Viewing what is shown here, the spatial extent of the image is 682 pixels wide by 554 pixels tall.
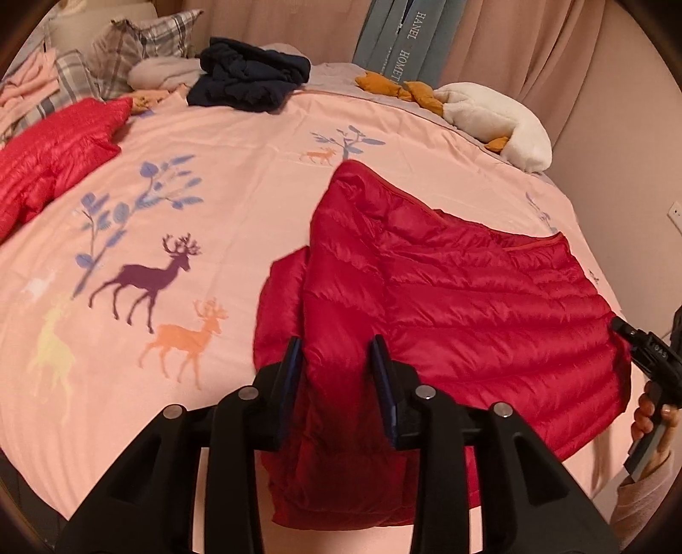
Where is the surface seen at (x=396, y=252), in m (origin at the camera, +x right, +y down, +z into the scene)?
(0.045, -0.019, 0.197)

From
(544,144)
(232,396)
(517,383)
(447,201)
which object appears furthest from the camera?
(544,144)

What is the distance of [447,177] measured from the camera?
0.51m

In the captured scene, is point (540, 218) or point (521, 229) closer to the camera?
point (521, 229)

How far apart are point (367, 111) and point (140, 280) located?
624 mm

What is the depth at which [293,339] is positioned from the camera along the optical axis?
110 mm

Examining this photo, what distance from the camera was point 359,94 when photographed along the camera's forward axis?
614 millimetres

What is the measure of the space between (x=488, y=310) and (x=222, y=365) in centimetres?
18.6

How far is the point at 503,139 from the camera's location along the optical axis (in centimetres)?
64.5

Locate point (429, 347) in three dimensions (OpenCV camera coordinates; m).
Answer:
(0.048, 0.037, 0.129)

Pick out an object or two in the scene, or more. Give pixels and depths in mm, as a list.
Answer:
- pink deer-print bedspread (170,212): 254 mm
- dark navy garment (247,76): 457 mm
- white goose plush (494,114): 618 mm

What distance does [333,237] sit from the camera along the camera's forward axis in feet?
0.55

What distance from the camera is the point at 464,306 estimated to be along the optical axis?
5.91 inches

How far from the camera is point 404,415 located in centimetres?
6.9

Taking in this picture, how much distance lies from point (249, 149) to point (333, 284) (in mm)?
356

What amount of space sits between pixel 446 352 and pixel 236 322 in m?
0.15

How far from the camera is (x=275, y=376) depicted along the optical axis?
0.09m

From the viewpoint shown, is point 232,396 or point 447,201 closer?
point 232,396
